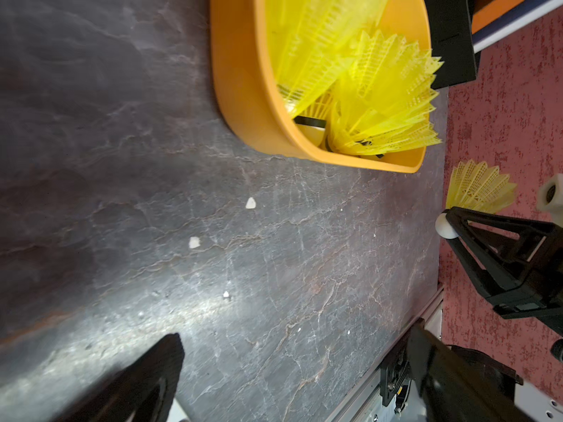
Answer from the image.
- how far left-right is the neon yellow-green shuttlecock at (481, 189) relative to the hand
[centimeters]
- 19.3cm to the right.
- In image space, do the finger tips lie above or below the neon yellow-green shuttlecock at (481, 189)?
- Below.
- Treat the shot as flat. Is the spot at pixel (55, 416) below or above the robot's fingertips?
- Below.
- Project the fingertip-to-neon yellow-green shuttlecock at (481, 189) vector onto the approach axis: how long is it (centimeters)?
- 16.8cm.
